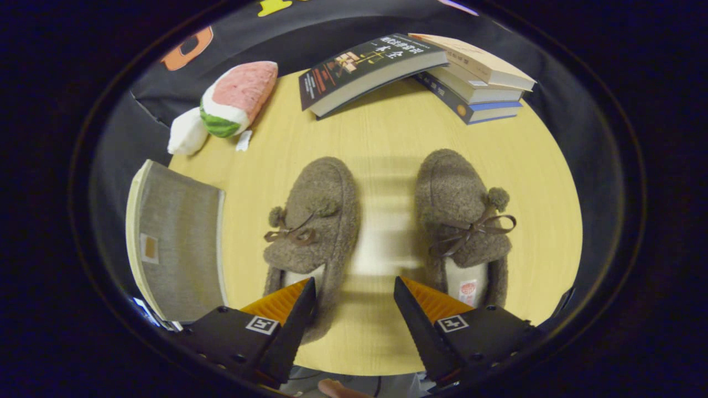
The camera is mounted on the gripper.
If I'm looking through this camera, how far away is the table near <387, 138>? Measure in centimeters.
24.4 cm
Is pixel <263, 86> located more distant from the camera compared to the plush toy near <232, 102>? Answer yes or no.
yes
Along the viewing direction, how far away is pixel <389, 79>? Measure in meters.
0.208 m
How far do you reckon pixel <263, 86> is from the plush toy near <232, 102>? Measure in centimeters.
10.4 cm
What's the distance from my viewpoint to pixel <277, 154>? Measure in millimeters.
269 mm
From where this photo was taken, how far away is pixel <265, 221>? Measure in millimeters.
229 mm
